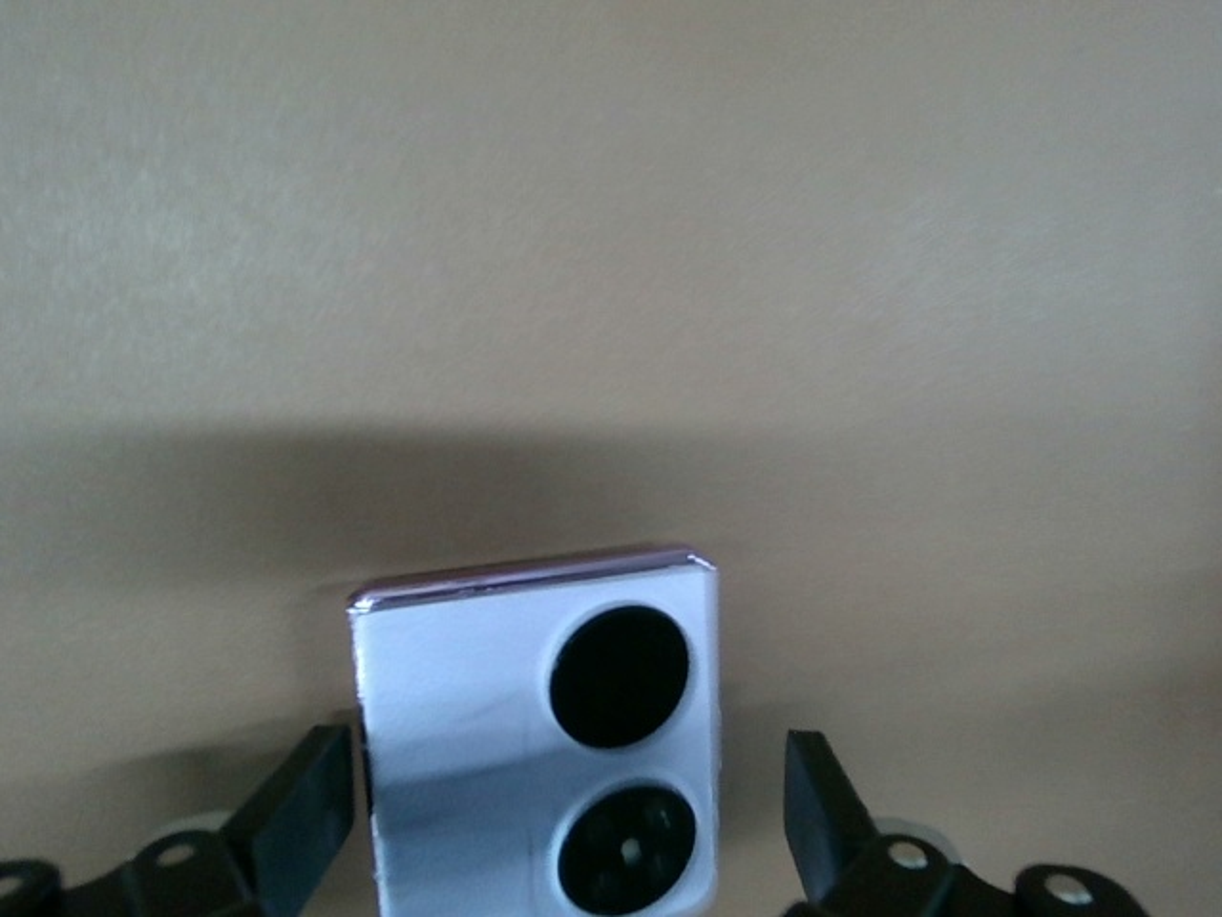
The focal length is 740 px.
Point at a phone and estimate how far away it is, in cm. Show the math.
Location: (541, 717)
Opposite edges: (365, 735), (718, 730)
Size in the image = sqrt((718 - 365)^2 + (735 - 730)^2) = 353 px
Physical size ≈ 7.2 cm
Distance = focal length * physical size / size in the image = 740 * 7.2 / 353 = 15.1 cm
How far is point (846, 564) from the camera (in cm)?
19.3
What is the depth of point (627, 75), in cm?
15.6
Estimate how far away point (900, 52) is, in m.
0.178
